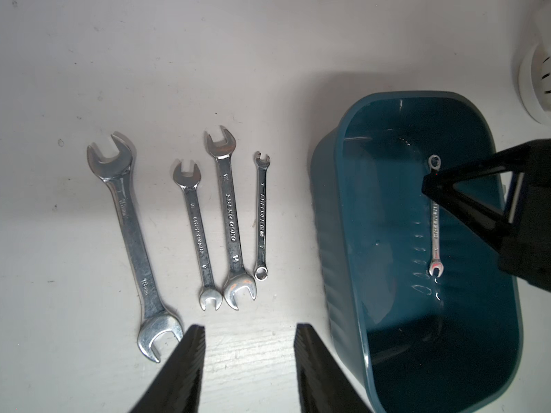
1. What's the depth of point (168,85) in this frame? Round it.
20 centimetres
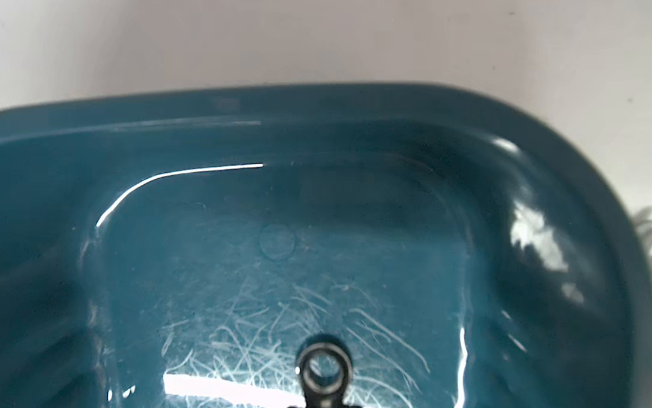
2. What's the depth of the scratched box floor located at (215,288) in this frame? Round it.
14 centimetres
